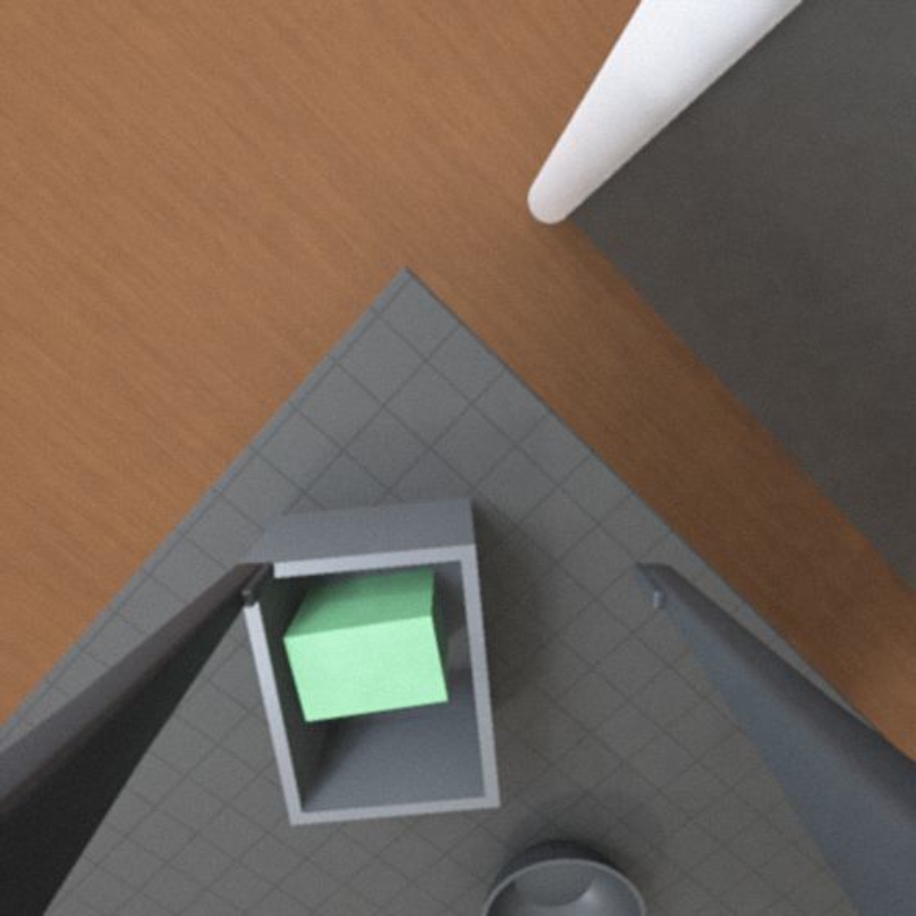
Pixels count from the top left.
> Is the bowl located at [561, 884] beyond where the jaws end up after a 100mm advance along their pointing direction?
yes
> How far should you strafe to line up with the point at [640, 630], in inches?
right by 4.1in
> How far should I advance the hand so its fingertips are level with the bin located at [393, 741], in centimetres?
roughly 12.5cm
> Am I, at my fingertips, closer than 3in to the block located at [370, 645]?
no
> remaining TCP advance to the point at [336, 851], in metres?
roughly 0.148m
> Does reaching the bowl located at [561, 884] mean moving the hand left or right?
right
